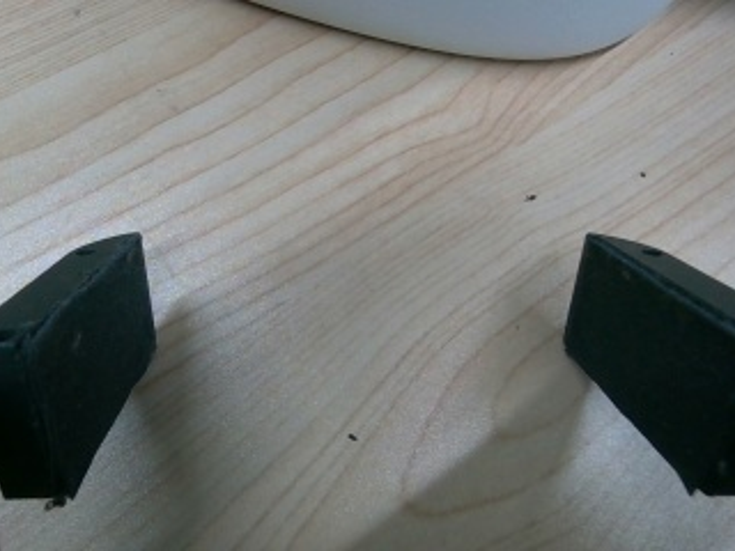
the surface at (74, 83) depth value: 5 in
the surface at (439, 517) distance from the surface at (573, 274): 2 in
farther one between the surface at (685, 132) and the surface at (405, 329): The surface at (685, 132)
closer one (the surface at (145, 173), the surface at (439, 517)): The surface at (439, 517)
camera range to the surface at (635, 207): 5 in
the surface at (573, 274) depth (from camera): 4 in
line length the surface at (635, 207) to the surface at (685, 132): 1 in
